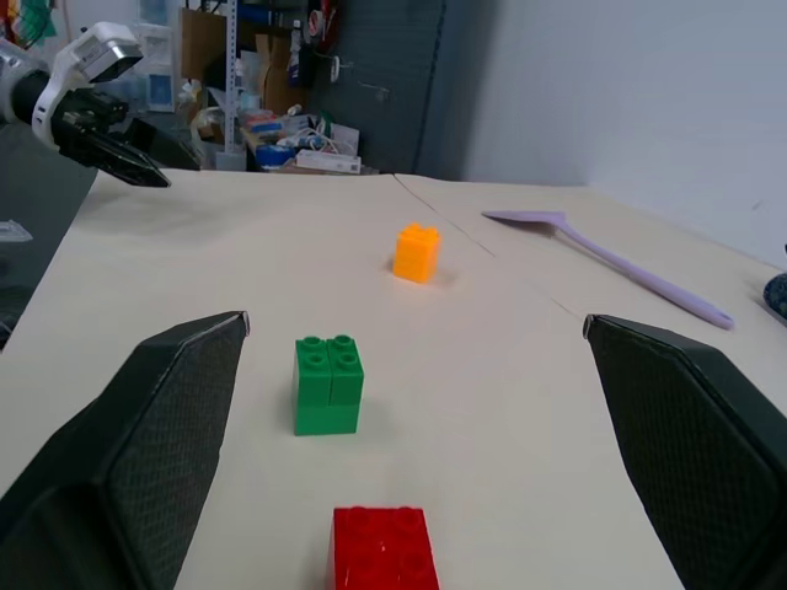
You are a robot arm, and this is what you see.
distance the orange-yellow cube at (419,245) and the red cube at (381,550)
Report lengths in centimetres. Just the number. -> 28.5
With the gripper opened to 2.2 cm, will the orange-yellow cube at (419,245) fit between the fingers? (yes/no) -> No
Between the red cube at (381,550) and the orange-yellow cube at (419,245), which is at greater depth? -> orange-yellow cube
